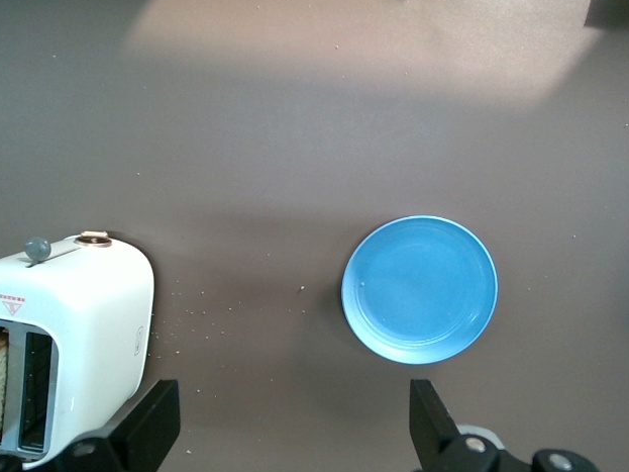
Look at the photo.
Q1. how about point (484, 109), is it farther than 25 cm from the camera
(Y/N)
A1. Y

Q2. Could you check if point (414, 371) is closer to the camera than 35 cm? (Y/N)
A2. N

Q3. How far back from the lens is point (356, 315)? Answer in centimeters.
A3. 51.4 cm

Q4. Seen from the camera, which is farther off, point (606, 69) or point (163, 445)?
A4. Point (606, 69)

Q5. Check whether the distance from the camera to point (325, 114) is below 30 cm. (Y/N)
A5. N

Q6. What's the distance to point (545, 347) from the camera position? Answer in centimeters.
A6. 53.3 cm

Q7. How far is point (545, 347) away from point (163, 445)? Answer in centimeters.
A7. 55.2 cm

